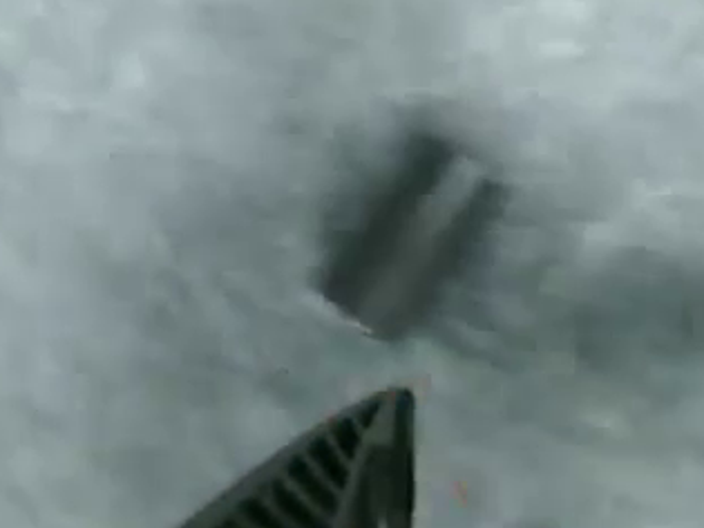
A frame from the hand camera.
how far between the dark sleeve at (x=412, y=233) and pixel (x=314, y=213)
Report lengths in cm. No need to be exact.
Roughly 2 cm in a straight line.
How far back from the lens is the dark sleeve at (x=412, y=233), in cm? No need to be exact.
18 cm from the camera.
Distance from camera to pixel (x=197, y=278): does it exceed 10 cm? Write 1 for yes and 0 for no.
1
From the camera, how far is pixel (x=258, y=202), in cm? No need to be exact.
Its depth is about 20 cm.
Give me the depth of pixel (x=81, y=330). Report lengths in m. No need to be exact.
Maybe 0.21 m.
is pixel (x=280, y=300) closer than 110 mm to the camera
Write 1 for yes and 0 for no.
0
